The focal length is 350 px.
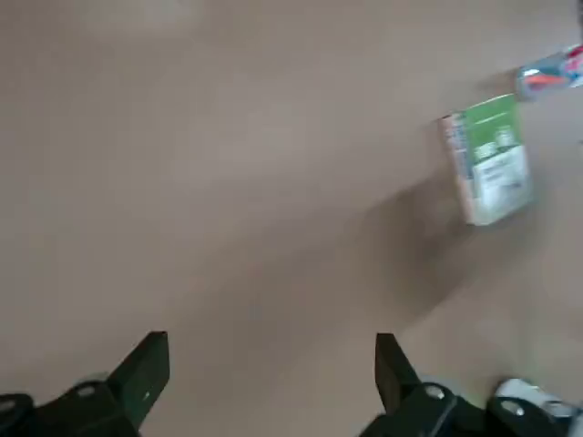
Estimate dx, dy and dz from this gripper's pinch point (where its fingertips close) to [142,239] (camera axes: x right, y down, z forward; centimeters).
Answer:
(-17.6, -3.1, 27.5)

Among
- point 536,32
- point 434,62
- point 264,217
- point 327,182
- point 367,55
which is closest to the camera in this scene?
point 264,217

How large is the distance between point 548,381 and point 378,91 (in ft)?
2.880

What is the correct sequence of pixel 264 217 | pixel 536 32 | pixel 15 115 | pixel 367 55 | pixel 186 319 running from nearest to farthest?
pixel 15 115 < pixel 186 319 < pixel 264 217 < pixel 367 55 < pixel 536 32

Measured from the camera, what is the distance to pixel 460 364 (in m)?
0.736

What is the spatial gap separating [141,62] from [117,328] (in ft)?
1.060

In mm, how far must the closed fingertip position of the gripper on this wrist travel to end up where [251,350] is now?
375

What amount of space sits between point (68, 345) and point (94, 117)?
261 mm

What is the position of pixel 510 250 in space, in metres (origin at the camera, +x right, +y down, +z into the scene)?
(0.513, 0.064, 0.828)

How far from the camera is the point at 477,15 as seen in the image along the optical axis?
0.765 metres

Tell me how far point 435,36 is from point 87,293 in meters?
0.749

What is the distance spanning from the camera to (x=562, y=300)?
950 mm

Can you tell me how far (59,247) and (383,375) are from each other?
39.3 centimetres

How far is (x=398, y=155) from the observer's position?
0.647 metres

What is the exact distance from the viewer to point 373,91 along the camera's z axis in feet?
2.018

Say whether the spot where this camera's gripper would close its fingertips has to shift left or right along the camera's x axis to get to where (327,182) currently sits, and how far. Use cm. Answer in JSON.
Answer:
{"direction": "right", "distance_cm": 6.3}

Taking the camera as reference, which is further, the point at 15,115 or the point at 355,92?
the point at 355,92

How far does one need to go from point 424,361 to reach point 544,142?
26.04 inches

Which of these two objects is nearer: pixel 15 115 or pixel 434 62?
pixel 15 115

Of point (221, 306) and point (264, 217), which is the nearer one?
point (221, 306)

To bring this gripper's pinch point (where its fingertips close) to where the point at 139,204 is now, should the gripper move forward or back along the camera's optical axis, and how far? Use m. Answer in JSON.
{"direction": "forward", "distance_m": 0.273}

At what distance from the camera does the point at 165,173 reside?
44.4 centimetres

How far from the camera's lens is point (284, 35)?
0.527 metres

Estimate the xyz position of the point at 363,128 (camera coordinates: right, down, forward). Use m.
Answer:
(0.121, -0.163, 0.606)

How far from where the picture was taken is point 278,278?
1.721 ft

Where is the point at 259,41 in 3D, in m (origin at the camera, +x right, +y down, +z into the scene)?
(-0.049, -0.263, 0.507)

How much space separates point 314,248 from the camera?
1.826 ft
